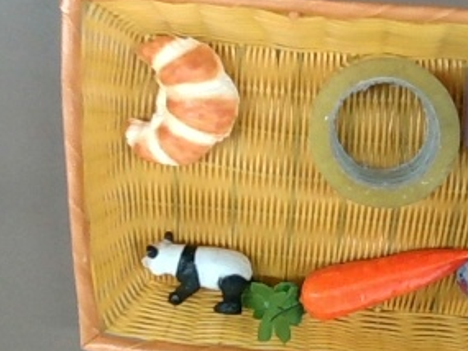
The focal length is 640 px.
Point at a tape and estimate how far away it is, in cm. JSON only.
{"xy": [393, 187], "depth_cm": 47.6}
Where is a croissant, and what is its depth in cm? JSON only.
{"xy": [196, 110], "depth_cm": 46.5}
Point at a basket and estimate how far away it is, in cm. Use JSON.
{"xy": [255, 197], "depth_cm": 53.2}
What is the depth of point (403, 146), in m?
0.517
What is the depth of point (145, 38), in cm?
50.1
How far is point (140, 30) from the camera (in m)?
0.493
